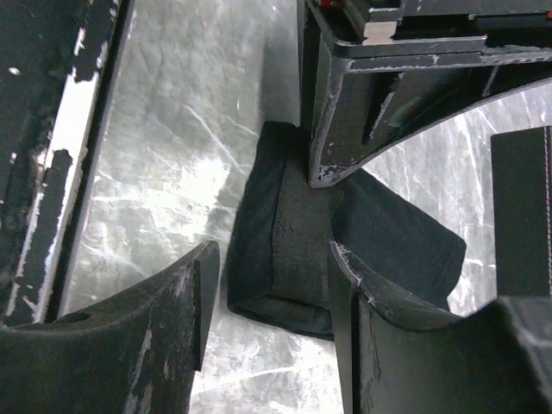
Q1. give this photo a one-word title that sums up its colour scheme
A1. monochrome

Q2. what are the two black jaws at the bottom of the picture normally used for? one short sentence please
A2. they're used to grip and pick things up.

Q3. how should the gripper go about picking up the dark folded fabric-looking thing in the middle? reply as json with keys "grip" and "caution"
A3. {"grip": "pinch a free edge or fold gently", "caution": "watch the hard black corner above it so it doesn't snag"}

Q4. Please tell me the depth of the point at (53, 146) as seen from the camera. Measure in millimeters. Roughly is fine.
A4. around 141 mm

